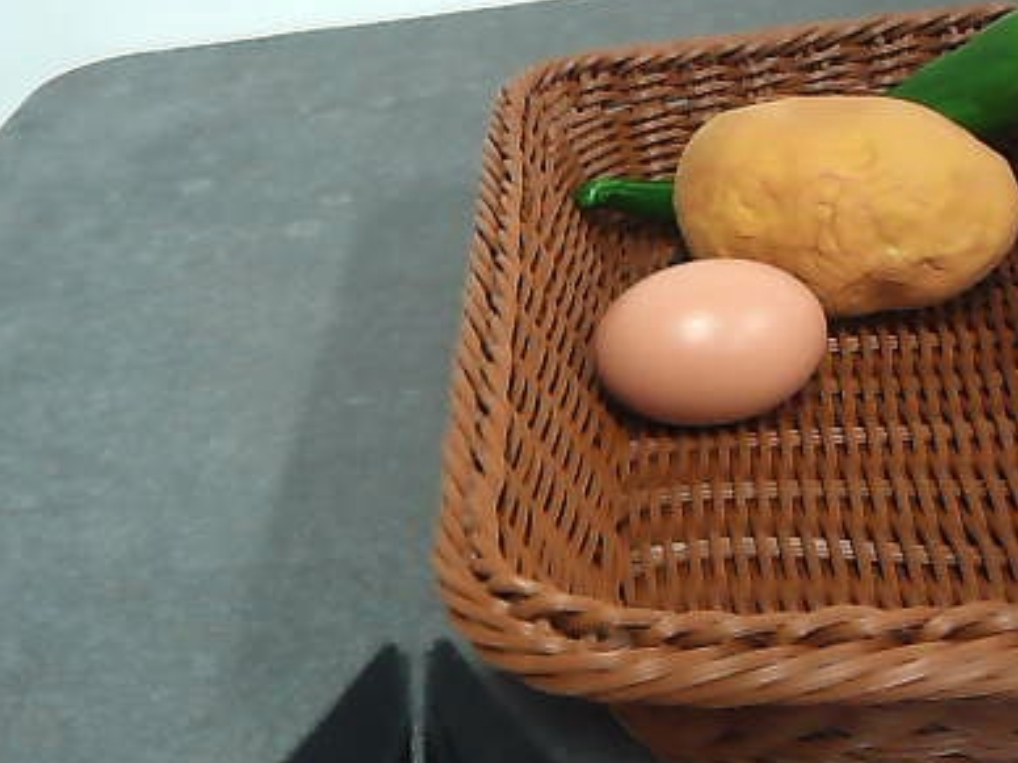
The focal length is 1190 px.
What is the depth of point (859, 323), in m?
0.349
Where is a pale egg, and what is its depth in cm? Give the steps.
Position in the image: (712, 342)
Edges: (594, 343), (825, 343)
Size in the image = 825 - 594 = 231 px
True size: about 5.8 cm
Depth = focal length * true size / size in the image = 1190 * 5.8 / 231 = 29.9 cm
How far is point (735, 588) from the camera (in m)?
0.272
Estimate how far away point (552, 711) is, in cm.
26.2
